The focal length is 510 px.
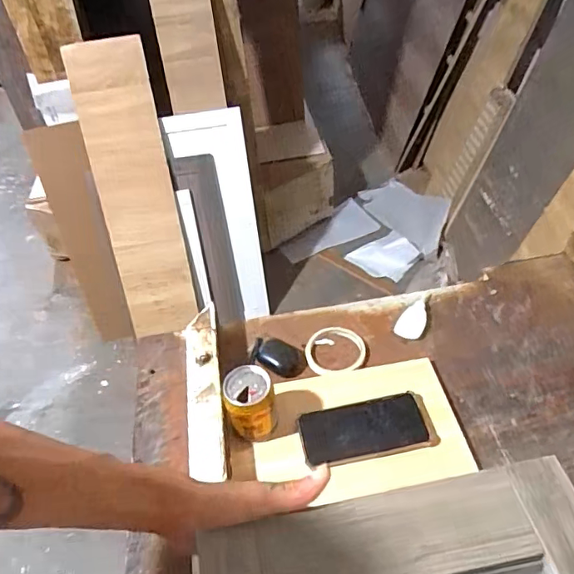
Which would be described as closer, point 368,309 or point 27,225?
point 368,309

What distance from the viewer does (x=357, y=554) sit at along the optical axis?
1.267 ft

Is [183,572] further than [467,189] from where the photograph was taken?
No

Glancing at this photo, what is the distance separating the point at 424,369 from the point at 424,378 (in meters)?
0.016

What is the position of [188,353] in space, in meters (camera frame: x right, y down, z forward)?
(-0.157, 0.106, 0.817)

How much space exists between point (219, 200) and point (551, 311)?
107.6 cm

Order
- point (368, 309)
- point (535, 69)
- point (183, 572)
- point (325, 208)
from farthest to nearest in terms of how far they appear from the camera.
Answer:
point (325, 208)
point (535, 69)
point (368, 309)
point (183, 572)

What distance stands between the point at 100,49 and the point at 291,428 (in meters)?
1.245

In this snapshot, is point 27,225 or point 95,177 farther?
point 27,225

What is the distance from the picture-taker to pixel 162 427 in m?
0.737

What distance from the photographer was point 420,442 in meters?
0.669

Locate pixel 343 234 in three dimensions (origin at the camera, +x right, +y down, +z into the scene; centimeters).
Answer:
(26.3, -24.9, 242.8)

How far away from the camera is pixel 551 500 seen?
15.82 inches

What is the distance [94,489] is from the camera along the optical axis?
1.289 ft

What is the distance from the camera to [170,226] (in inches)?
66.07

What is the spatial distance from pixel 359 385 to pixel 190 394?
0.245m

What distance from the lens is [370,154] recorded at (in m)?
2.766

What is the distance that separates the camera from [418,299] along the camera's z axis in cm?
85.1

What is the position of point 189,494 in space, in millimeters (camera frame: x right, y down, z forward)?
(-77, 162, 404)

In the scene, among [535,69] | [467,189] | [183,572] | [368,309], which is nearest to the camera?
[183,572]

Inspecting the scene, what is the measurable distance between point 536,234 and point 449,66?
1.088 metres

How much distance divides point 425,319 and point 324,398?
218 millimetres

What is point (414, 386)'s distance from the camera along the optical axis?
0.722 meters
